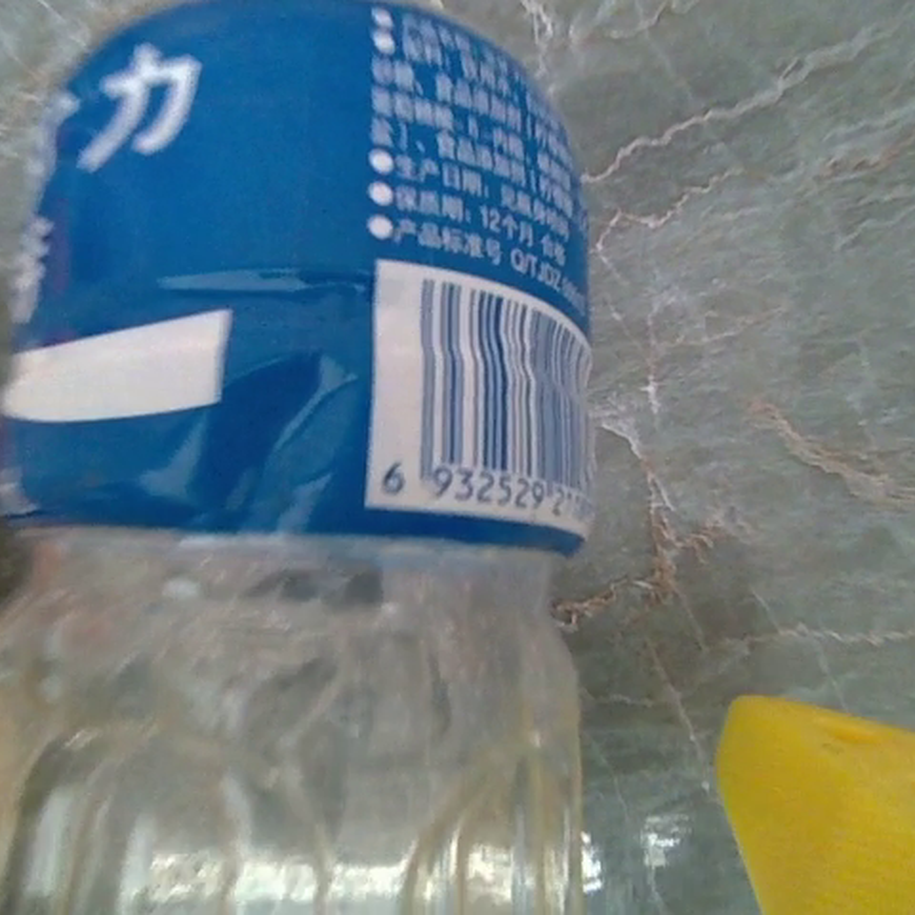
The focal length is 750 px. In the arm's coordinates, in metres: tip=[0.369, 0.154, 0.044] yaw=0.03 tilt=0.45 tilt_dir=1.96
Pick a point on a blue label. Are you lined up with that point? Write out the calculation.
Blue label: at (302, 300)
Going straight down, the gripper lands at: (396, 664)
Gap right in the picture ~ 0.001 m
Gap up in the picture ~ 0.048 m
Picture right, in the arm's axes = (cos(yaw), sin(yaw)) = (cos(0.03), sin(0.03)) = (1.000, 0.030)
Picture up, in the arm's axes = (-sin(yaw), cos(yaw)) = (-0.030, 1.000)
Move = gap right * picture right + gap up * picture up = 0.001 * (1.000, 0.030) + 0.048 * (-0.030, 1.000) = (0.000, 0.048) m
New position = tip + move = (0.369, 0.154) + (0.000, 0.048) = (0.369, 0.202) m
Length of the move = sqrt(0.000**2 + 0.048**2) = 0.048 m
Lined up (within 0.02 m)? 0.048 >= 0.02, so no
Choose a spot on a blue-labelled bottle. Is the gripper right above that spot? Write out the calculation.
Blue-labelled bottle: at (275, 675)
Going straight down, the gripper lands at: (396, 664)
Gap right in the picture ~ 0.000 m
Gap up in the picture ~ 0.021 m
Picture right, in the arm's axes = (cos(yaw), sin(yaw)) = (cos(0.03), sin(0.03)) = (1.000, 0.030)
Picture up, in the arm's axes = (-sin(yaw), cos(yaw)) = (-0.030, 1.000)
Move = gap right * picture right + gap up * picture up = 0.000 * (1.000, 0.030) + 0.021 * (-0.030, 1.000) = (-0.001, 0.021) m
New position = tip + move = (0.369, 0.154) + (-0.001, 0.021) = (0.368, 0.175) m
Length of the move = sqrt((-0.001)**2 + 0.021**2) = 0.021 m
Lined up (within 0.02 m)? 0.021 >= 0.02, so no
